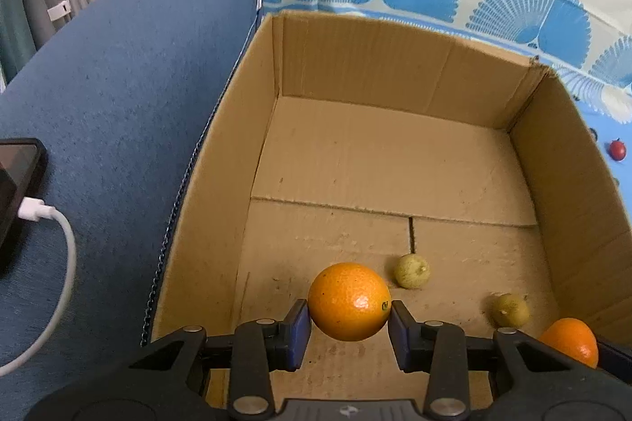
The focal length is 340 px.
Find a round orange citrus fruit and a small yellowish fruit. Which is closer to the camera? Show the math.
Round orange citrus fruit: pixel (349, 298), depth ≈ 13.2 cm
Small yellowish fruit: pixel (411, 274), depth ≈ 23.5 cm
Compare the depths: 13.2 < 23.5
Closer: round orange citrus fruit
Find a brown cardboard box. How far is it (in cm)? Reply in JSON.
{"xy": [356, 140], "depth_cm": 30.7}
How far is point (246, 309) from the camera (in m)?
0.22
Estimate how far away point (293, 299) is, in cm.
22.9
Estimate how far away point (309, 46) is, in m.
0.27
